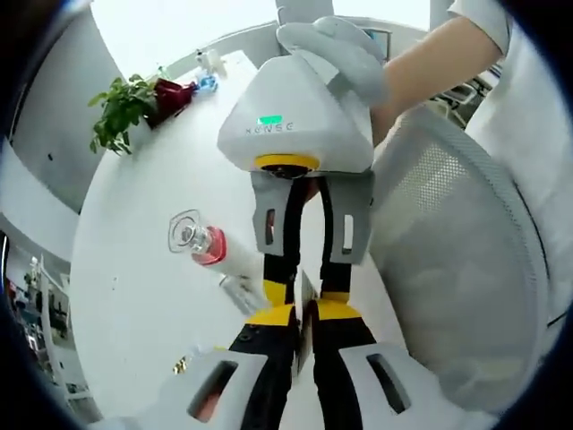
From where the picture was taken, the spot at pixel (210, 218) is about 35.2 centimeters away.
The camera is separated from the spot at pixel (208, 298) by 28.0 centimeters.
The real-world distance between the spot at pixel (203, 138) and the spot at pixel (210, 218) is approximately 28.7 centimeters.
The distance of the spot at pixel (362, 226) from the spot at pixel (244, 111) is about 9.6 centimeters.
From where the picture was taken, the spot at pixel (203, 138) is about 48.8 centimeters away.
